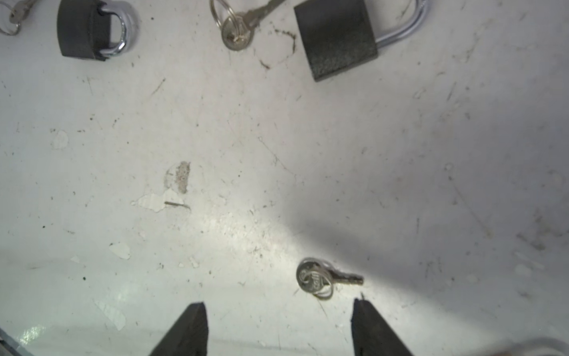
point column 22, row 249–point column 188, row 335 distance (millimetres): 222
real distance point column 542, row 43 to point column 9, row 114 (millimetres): 319
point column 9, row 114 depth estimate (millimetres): 195
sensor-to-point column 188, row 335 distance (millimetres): 80
